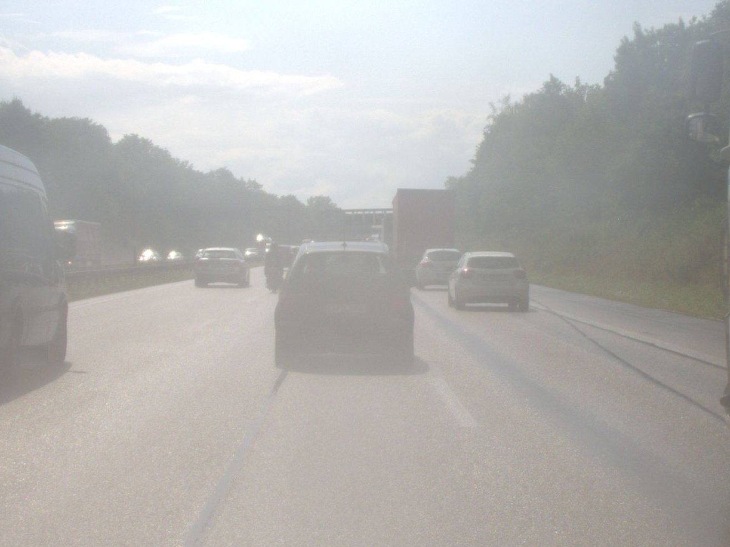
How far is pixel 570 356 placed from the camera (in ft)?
84.3

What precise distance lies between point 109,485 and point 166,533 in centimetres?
198

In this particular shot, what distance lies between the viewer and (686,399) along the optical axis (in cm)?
1857

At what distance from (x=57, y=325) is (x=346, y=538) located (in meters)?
13.3

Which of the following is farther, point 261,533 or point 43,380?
point 43,380

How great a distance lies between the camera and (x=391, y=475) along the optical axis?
12.5 metres

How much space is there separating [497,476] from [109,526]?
10.8 feet

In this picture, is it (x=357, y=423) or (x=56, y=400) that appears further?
(x=56, y=400)

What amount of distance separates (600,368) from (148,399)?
7199mm

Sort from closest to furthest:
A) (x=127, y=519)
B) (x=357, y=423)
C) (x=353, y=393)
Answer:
(x=127, y=519) → (x=357, y=423) → (x=353, y=393)

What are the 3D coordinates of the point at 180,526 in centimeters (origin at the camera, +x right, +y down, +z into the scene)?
(-99, 134, 1016)

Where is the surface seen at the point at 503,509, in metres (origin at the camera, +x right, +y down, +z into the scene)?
(0.80, 1.36, 11.04)

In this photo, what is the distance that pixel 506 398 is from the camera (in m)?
18.6

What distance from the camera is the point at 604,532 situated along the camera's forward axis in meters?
10.0

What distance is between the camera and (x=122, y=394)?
61.9 feet

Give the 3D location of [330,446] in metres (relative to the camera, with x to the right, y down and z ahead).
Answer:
(-0.26, 1.27, 14.02)

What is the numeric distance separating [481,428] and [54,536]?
6456mm

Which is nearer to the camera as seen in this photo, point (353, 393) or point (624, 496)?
point (624, 496)

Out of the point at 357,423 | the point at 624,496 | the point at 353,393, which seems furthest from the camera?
the point at 353,393

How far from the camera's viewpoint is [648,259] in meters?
79.7

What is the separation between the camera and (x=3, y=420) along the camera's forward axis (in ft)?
52.4

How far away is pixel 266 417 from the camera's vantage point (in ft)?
54.8

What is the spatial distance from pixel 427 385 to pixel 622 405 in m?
2.76
